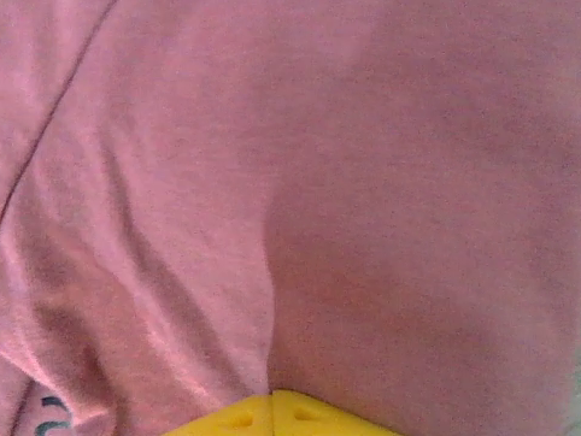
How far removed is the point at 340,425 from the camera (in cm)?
7.5

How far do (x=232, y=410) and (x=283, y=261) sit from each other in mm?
29

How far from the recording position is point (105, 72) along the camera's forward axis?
0.328ft

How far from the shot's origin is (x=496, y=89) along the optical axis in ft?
0.278

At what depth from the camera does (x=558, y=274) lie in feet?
0.276

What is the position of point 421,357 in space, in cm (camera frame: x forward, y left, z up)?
(8.7, -2.4, -2.6)

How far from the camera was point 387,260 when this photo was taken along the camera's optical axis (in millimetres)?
89

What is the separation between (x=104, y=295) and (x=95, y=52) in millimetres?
53

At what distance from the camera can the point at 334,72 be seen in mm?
91

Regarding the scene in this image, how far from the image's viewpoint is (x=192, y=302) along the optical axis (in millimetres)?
97

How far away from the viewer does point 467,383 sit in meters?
0.085

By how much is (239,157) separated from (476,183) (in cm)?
4.5

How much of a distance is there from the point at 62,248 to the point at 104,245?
0.035 ft

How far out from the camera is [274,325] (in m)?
0.092

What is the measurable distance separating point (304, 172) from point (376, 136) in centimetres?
1.5

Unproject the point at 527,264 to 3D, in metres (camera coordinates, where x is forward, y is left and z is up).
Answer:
(0.085, -0.042, -0.008)

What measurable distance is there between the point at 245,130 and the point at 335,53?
2.2 centimetres

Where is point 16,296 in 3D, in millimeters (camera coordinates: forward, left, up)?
(101, 61, -18)
